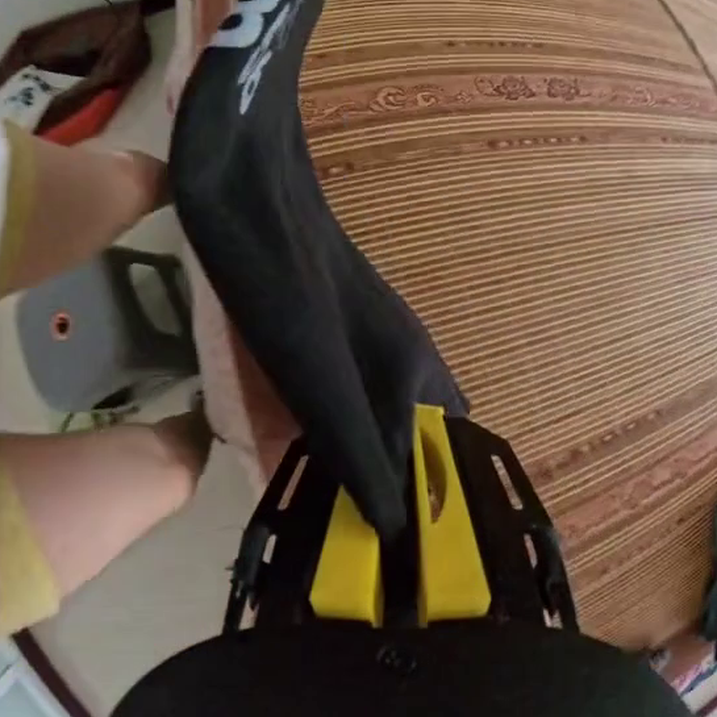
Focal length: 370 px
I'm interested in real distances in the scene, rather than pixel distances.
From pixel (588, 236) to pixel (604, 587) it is 56 cm.
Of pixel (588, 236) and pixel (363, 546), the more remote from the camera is pixel (588, 236).
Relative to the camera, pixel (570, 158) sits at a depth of 46 cm.
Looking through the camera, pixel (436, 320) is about 45 cm away.
